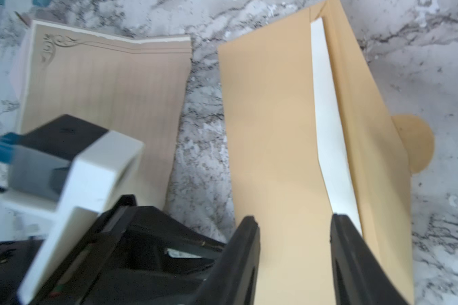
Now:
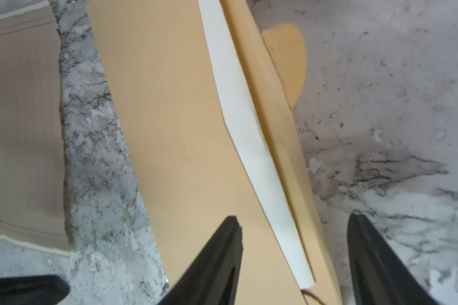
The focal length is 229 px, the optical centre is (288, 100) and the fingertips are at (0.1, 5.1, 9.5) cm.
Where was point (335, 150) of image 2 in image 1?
[411, 204]
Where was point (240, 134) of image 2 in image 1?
[331, 176]
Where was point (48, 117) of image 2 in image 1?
[168, 122]
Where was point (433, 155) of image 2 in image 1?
out of view
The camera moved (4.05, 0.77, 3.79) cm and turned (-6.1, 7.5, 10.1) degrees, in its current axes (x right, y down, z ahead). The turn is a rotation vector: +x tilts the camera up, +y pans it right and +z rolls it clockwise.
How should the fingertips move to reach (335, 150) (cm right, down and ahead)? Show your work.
Same point in image 1: (411, 204)
Lens distortion: small
Without the rotation = (411, 204) rotated by (6.1, -7.5, -10.1) degrees = (384, 153)
Parallax in x = 384 - 335 = 49 px
Pixels from centre = 384 - 288 = 96 px
Depth = (focal length * move right - pixels from centre * move ahead) / parallax = (229 * 4.05 - 96 * 3.79) / 49 = (927.45 - 363.84) / 49 = 563.61 / 49 = 11.5 cm
Right of the camera ≈ 2.3 cm
Down from the camera ≈ 2.3 cm
From the fingertips = (right, down, depth) - fingertips = (2.3, 2.3, 11.5) - (0.1, 5.1, 9.5) = (2.2, -2.8, 2.0) cm
Between the fingers? no
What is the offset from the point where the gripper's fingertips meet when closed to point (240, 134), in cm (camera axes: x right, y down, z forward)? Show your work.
Same point in image 1: (331, 176)
Lens distortion: small
Without the rotation = (331, 176) rotated by (6.1, -7.5, -10.1) degrees = (310, 143)
Parallax in x = 310 - 240 = 70 px
Pixels from centre = 310 - 288 = 22 px
Depth = (focal length * move right - pixels from centre * move ahead) / parallax = (229 * 4.05 - 22 * 3.79) / 70 = (927.45 - 83.38) / 70 = 844.07 / 70 = 12.1 cm
Right of the camera ≈ -2.5 cm
Down from the camera ≈ 1.6 cm
From the fingertips = (right, down, depth) - fingertips = (-2.5, 1.6, 12.1) - (0.1, 5.1, 9.5) = (-2.6, -3.5, 2.6) cm
Between the fingers? no
